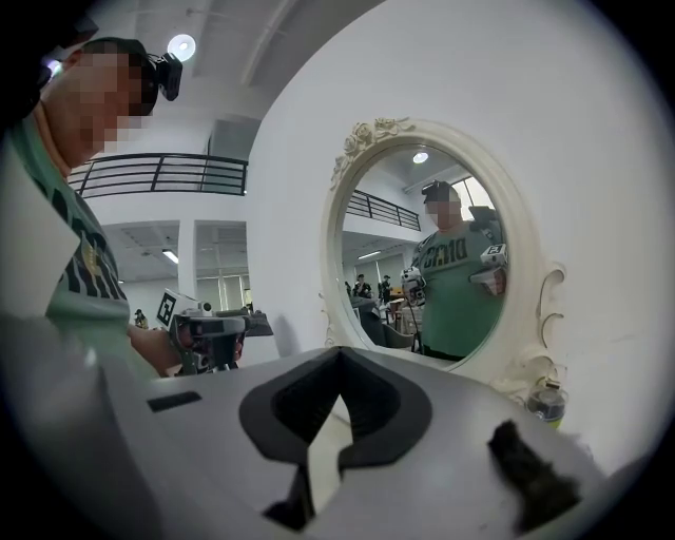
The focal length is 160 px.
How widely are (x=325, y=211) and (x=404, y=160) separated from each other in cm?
28.3

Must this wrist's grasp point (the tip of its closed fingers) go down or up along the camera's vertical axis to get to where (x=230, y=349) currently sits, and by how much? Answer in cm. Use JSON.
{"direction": "down", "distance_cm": 7.5}

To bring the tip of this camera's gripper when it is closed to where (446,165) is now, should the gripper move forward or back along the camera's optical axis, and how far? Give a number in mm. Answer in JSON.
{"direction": "forward", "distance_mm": 133}

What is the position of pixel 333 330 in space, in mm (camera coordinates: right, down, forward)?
(-25, 209, 528)

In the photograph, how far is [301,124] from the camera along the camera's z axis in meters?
0.68

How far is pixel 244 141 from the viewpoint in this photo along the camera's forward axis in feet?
9.08

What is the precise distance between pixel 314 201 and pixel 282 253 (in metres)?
0.46

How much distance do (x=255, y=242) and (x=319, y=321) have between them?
1.49 metres

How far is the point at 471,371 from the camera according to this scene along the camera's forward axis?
0.21 meters

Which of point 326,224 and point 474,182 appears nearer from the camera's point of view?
point 474,182

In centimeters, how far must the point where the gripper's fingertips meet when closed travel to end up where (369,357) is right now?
2.9

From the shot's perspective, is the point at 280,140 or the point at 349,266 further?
the point at 280,140

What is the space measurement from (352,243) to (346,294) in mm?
170

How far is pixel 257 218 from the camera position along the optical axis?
1537 millimetres

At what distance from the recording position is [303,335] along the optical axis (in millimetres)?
783

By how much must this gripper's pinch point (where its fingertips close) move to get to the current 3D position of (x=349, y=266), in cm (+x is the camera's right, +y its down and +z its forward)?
(3.5, -6.6, 40.2)

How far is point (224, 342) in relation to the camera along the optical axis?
0.21 metres

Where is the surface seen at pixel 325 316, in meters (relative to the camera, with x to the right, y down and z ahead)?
(-0.058, 0.174, 0.576)

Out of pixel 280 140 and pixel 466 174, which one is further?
pixel 280 140

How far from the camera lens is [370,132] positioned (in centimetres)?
31.9

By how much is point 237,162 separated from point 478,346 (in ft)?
12.44

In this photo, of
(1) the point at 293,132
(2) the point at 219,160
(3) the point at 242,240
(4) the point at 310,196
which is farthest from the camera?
(3) the point at 242,240

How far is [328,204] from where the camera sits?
1.613ft

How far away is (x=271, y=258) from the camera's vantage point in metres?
1.14

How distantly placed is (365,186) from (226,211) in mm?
2549

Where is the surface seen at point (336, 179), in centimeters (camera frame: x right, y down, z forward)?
(-1.2, -27.6, 44.7)

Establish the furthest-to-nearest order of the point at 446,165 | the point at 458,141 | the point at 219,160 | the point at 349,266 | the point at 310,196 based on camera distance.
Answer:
1. the point at 219,160
2. the point at 310,196
3. the point at 349,266
4. the point at 446,165
5. the point at 458,141
